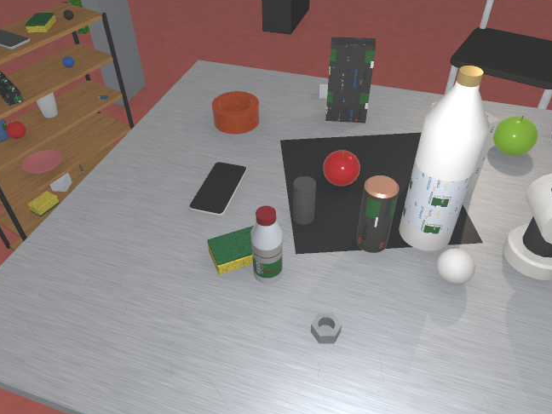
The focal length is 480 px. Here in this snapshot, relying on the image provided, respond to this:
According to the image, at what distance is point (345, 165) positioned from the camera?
90.3 cm

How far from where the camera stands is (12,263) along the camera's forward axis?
811 mm

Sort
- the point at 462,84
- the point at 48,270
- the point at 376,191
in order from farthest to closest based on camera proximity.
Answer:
the point at 48,270 > the point at 376,191 > the point at 462,84

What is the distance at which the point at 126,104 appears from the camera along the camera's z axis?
189.3 centimetres

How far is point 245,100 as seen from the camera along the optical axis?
1122 mm

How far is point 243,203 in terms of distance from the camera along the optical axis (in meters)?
0.917

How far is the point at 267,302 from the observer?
2.459 feet

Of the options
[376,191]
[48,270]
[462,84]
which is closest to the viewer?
[462,84]

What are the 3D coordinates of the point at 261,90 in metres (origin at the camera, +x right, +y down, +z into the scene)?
(-0.038, -0.298, 1.224)

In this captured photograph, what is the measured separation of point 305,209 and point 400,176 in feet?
0.795

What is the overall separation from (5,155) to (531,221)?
5.100ft

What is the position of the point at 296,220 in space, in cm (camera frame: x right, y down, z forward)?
(3.6, 2.4, 87.3)

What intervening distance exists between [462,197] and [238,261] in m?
0.367

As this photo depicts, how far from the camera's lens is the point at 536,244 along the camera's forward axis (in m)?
0.762

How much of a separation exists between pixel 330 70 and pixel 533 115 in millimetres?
497

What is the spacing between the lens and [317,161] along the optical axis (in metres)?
1.008

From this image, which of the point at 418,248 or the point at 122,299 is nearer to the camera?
the point at 122,299

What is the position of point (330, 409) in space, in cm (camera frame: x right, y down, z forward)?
(7.1, 26.3, 62.8)

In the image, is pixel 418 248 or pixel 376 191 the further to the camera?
pixel 418 248

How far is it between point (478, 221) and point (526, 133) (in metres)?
0.231

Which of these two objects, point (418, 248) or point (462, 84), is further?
point (418, 248)

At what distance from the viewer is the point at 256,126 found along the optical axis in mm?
1106

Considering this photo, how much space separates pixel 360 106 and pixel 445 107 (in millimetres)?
425
